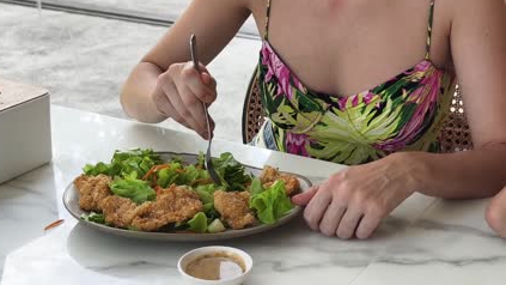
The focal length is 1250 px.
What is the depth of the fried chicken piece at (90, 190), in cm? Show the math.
Edge pixels: (76, 192), (111, 193)
True size ≈ 4.0 cm
Apparent size = sqrt((111 - 76)^2 + (193 - 192)^2) = 35 px
Depth = focal length * true size / apparent size = 1250 * 4.0 / 35 = 142.9 cm
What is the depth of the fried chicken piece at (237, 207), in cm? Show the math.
Edge pixels: (214, 193), (255, 223)
True size ≈ 5.6 cm
Apparent size = sqrt((255 - 214)^2 + (223 - 193)^2) = 51 px
Depth = focal length * true size / apparent size = 1250 * 5.6 / 51 = 137.3 cm
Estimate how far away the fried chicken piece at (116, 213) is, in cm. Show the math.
Edge pixels: (100, 206), (137, 206)
True size ≈ 4.1 cm
Apparent size = 137 - 100 = 37 px
Depth = focal length * true size / apparent size = 1250 * 4.1 / 37 = 138.5 cm
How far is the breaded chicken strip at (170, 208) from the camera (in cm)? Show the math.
Edge pixels: (129, 223), (198, 196)
True size ≈ 8.2 cm
Apparent size = sqrt((198 - 129)^2 + (223 - 196)^2) = 74 px
Depth = focal length * true size / apparent size = 1250 * 8.2 / 74 = 138.5 cm
